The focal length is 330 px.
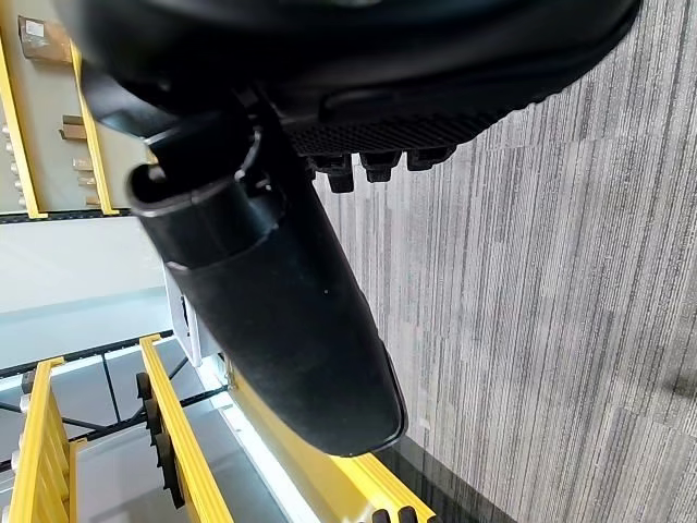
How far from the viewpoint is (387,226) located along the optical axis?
98.2 cm

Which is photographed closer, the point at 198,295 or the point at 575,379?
the point at 198,295

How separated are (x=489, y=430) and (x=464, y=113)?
92.3 cm

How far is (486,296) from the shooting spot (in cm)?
76.6

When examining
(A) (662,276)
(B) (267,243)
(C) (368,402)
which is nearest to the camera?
(B) (267,243)

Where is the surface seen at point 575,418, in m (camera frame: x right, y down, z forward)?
(0.452, 0.294, 0.657)

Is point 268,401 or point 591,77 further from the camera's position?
point 591,77

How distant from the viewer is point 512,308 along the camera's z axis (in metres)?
0.723

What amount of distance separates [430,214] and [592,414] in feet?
1.766

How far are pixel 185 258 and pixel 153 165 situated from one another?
18mm

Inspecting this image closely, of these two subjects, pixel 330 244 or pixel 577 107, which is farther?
pixel 577 107

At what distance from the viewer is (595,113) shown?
0.543 metres

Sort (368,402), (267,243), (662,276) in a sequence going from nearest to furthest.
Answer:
(267,243) → (368,402) → (662,276)

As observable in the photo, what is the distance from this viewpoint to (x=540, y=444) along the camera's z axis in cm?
72.3

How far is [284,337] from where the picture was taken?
7.3cm

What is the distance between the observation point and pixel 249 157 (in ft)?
0.190

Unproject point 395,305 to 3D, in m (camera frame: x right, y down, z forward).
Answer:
(0.147, 0.105, 1.005)

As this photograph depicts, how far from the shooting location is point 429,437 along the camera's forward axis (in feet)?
3.205

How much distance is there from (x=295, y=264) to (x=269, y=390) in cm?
3.4

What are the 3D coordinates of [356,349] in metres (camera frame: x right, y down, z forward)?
(0.002, 0.020, 0.083)

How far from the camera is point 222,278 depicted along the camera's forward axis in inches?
2.53

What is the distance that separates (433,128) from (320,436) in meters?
0.084

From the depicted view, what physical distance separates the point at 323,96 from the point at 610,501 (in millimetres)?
883
